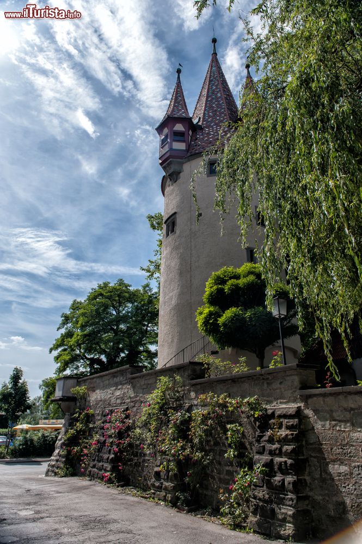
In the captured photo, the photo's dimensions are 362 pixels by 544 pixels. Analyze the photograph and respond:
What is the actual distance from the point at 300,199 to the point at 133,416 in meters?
7.20

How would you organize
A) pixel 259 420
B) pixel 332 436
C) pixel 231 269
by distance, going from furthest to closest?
1. pixel 231 269
2. pixel 259 420
3. pixel 332 436

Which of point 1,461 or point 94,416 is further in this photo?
point 1,461

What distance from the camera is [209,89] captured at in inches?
846

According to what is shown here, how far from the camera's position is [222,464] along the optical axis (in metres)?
6.71

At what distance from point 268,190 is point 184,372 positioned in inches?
171

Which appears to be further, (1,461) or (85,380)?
(1,461)

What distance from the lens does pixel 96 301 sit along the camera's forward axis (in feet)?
91.7

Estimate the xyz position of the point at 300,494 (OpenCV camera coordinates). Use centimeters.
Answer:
(158, 294, 511)

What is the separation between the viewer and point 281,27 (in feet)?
22.5

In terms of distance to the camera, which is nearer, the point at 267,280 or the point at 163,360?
the point at 267,280

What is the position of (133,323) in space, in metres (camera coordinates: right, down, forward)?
(-3.34, 3.66, 27.22)

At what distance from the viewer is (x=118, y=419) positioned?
1027 cm

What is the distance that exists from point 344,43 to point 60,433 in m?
14.7

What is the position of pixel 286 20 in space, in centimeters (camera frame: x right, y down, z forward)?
(184, -438, 674)

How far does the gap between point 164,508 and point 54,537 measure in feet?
8.37

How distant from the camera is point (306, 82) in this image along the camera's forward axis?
17.9 feet

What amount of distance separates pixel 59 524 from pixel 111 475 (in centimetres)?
401

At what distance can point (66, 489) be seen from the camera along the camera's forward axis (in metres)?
9.56

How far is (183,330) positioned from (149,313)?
43.7ft

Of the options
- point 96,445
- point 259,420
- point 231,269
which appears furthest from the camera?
point 231,269

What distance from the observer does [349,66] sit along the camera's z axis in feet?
18.6

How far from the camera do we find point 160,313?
17578 millimetres
